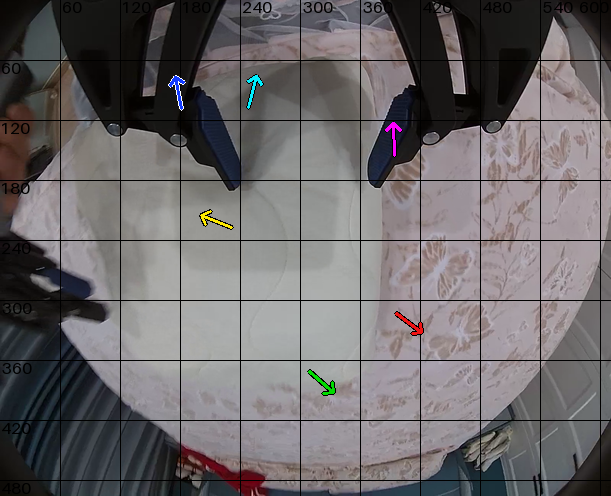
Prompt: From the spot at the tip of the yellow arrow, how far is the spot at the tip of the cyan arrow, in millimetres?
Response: 93 mm.

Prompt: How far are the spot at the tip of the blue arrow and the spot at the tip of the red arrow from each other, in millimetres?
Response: 395 mm.

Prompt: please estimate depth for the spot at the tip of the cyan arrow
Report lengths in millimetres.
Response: 110 mm.

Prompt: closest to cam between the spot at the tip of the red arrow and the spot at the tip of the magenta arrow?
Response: The spot at the tip of the magenta arrow.

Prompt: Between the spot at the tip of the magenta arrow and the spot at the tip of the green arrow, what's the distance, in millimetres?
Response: 475 mm.

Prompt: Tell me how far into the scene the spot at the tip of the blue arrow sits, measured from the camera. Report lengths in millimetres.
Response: 42 mm.

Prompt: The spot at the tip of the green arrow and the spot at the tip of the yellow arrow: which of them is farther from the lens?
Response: The spot at the tip of the green arrow.

